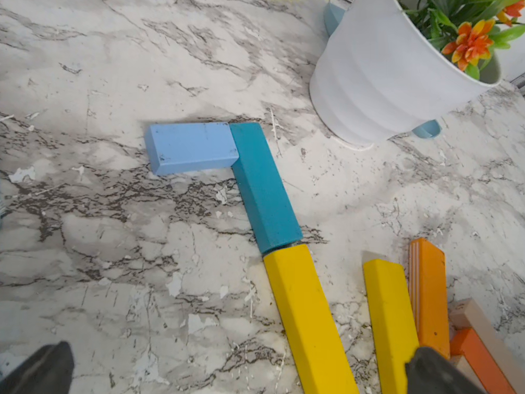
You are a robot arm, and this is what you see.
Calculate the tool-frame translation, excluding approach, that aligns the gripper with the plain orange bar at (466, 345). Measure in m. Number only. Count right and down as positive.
(0.180, 0.154)
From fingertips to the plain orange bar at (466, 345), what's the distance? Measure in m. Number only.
0.265
